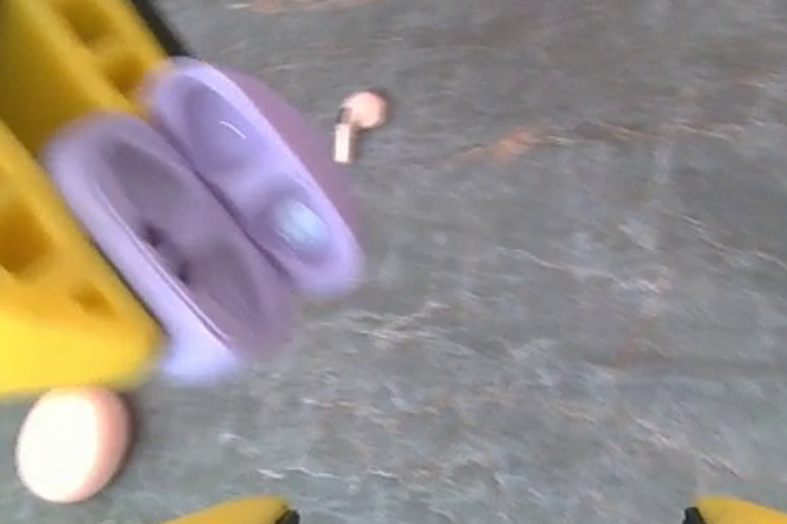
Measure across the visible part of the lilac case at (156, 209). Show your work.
True size ≈ 4.7 cm
Edges: (102, 114), (244, 364)
Size in pixels = √((244 − 102)² + (364 − 114)²) = 288 px
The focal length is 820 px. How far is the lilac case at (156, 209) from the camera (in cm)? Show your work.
Distance from the camera = focal length × true size / size in pixels = 820 × 4.7 / 288 = 13.4 cm
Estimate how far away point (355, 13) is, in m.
0.388
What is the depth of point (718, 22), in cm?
31.9
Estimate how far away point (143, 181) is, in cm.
13.6
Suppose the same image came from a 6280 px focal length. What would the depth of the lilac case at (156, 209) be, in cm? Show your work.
Distance from the camera = focal length × true size / size in pixels = 6280 × 4.7 / 288 = 102.5 cm
